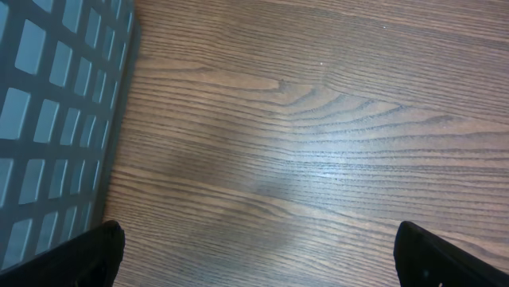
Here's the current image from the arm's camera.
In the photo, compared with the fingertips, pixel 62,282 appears lower.
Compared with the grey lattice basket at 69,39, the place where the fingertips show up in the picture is lower.
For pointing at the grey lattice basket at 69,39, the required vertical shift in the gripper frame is up.
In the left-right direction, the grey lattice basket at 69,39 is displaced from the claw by 11.8cm to the left.
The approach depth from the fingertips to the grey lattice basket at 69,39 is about 10.4cm.
